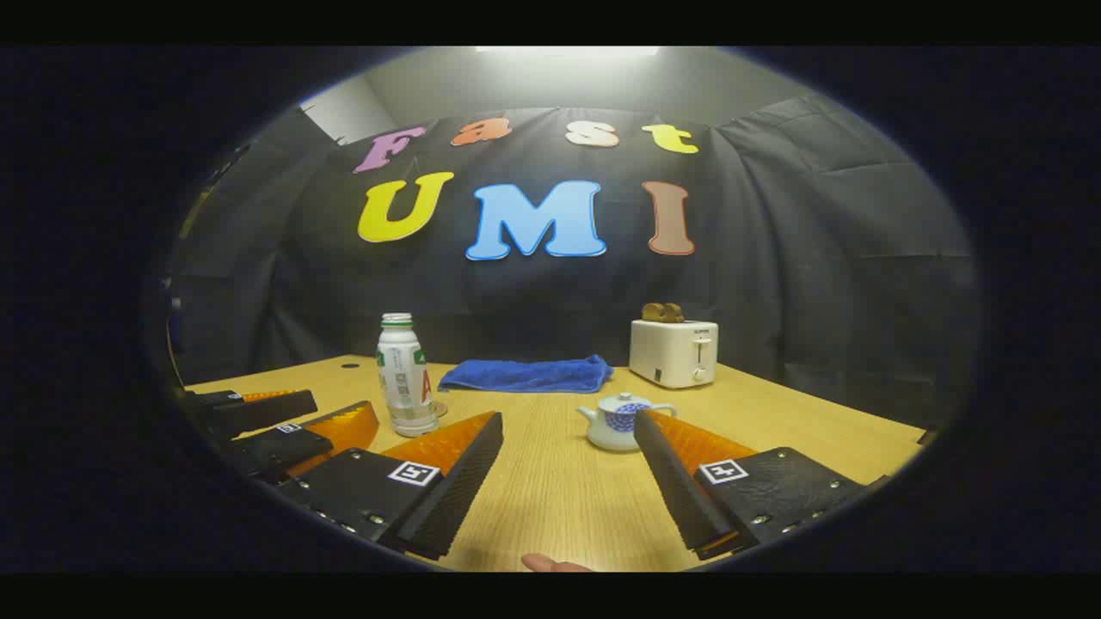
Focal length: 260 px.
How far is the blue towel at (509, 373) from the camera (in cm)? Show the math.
Actual size ≈ 37.3 cm
Endpoints: (446, 373), (612, 373)
Size in pixels = 612 - 446 = 166 px
Depth = focal length × actual size / size in pixels = 260 × 37.3 / 166 = 58.4 cm
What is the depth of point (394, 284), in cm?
69.4
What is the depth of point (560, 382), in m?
0.561
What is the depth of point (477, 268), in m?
0.679
